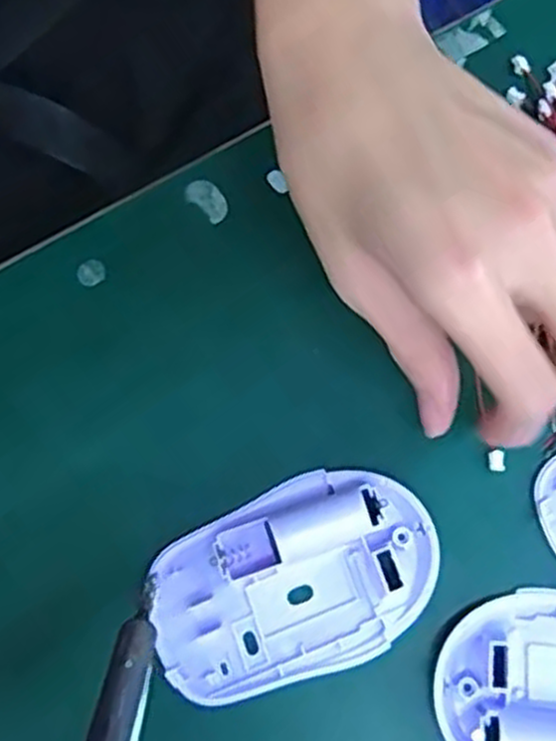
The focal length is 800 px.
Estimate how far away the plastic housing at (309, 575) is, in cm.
26.7
